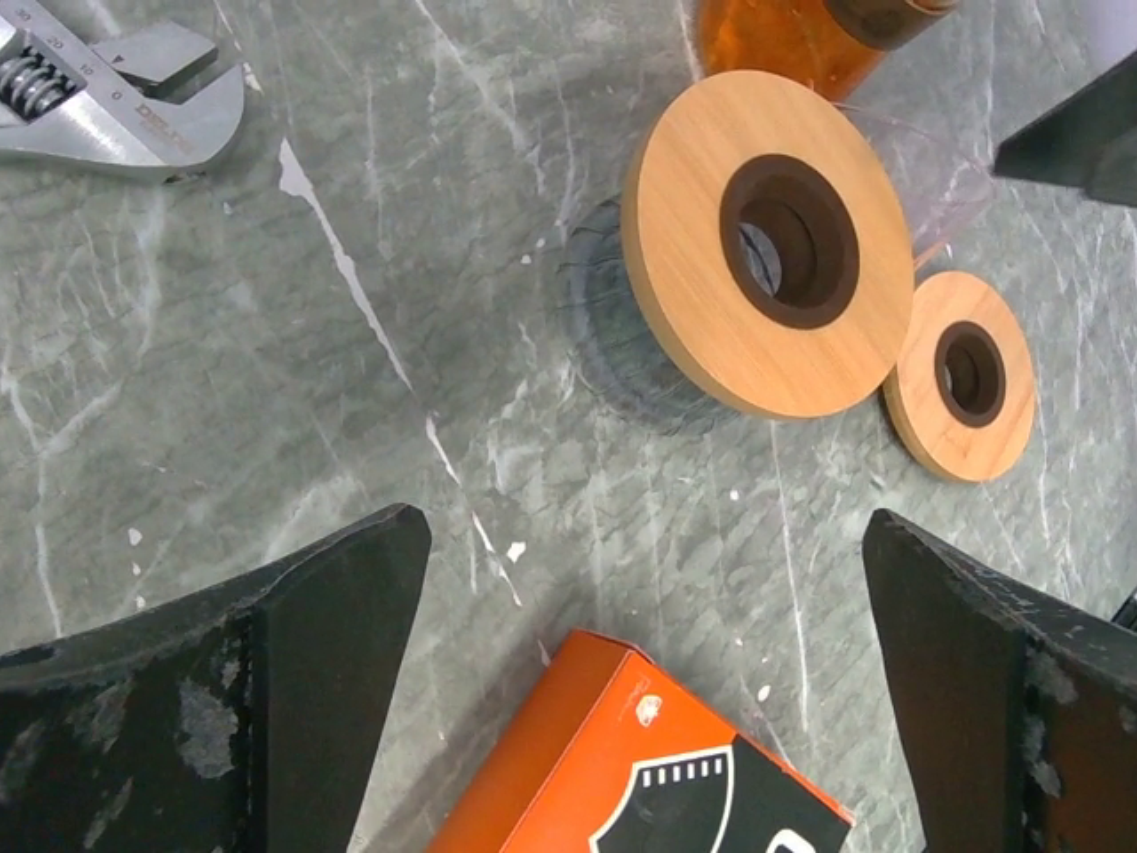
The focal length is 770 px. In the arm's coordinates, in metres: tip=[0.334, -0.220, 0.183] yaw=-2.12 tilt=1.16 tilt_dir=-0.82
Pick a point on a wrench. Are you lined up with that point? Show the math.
Wrench: at (34, 93)
Going straight down, the gripper lands at: (421, 550)
Error right in the image ≈ -0.131 m
Error up in the image ≈ 0.132 m
Image right, in the arm's axes = (cos(yaw), sin(yaw)) = (cos(-2.12), sin(-2.12)) = (-0.522, -0.853)
Image up, in the arm's axes = (-sin(yaw), cos(yaw)) = (0.853, -0.522)
Move = error right × image right + error up × image up = -0.131 × (-0.522, -0.853) + 0.132 × (0.853, -0.522) = (0.181, 0.043) m
Goal = tip + move = (0.334, -0.220) + (0.181, 0.043) = (0.515, -0.177) m
Length of the move = √(0.181² + 0.043²) = 0.186 m
Lined up (within 0.02 m)? 0.186 ≥ 0.02, so no
